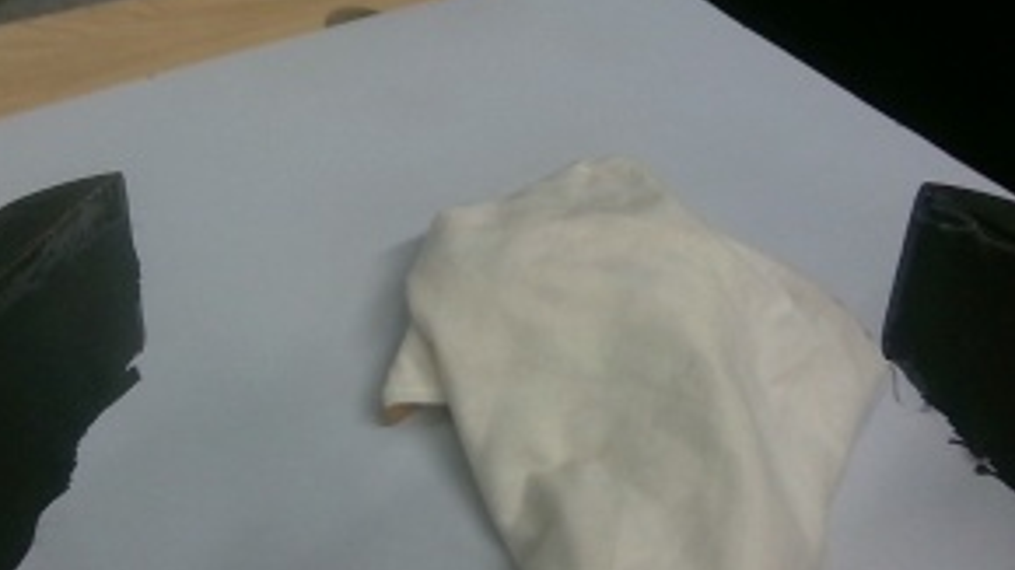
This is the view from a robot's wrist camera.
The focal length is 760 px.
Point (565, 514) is 2.3 centimetres above the table.
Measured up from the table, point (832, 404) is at 1.7 centimetres.
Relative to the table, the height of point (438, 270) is 3.2 centimetres.
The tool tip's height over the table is 17.0 centimetres.
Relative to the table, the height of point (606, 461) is 2.7 centimetres.
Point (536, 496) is 1.6 centimetres above the table.
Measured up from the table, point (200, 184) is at 0.0 centimetres.
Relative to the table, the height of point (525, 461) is 1.8 centimetres.
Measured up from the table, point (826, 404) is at 1.8 centimetres.
